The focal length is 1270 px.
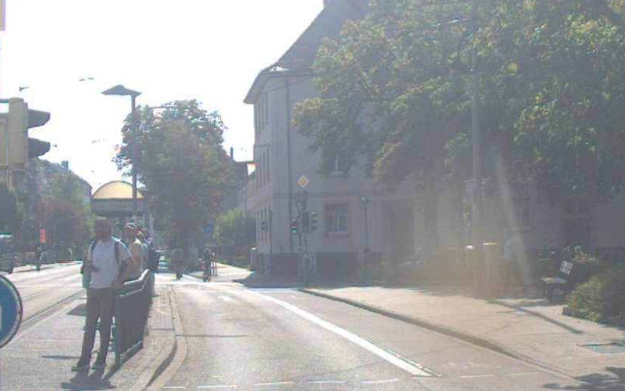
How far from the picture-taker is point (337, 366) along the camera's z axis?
17106 mm

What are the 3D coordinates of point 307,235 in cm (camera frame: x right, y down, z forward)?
(-24, 161, 5405)

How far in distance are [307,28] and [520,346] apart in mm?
51781

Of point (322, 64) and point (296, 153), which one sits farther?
point (296, 153)

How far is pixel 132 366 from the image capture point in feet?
51.6

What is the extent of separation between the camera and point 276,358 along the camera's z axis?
59.5ft

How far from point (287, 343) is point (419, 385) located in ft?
20.3

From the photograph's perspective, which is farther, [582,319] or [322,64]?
[322,64]

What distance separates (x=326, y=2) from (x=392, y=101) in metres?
22.3

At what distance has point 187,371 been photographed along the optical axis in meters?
16.3

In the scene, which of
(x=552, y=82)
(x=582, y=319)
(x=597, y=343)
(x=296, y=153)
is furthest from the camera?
(x=296, y=153)

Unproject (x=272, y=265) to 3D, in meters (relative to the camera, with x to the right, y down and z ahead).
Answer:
(-2.14, 3.56, 67.37)

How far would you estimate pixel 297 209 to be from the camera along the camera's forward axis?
6221 cm

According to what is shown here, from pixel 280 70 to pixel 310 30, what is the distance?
3.86 meters

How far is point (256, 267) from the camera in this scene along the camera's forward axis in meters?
73.6

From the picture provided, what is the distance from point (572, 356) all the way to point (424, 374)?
326cm

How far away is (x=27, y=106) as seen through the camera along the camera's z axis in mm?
11586

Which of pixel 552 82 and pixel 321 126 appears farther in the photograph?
pixel 321 126

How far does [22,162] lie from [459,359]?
27.9 ft

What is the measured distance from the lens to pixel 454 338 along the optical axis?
21.9 metres

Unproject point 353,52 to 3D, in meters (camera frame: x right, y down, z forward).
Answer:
(1.86, -6.10, 57.33)

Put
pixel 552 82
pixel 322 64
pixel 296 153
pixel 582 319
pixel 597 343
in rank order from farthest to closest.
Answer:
pixel 296 153 > pixel 322 64 > pixel 582 319 > pixel 552 82 > pixel 597 343

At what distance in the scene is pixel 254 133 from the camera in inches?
3087
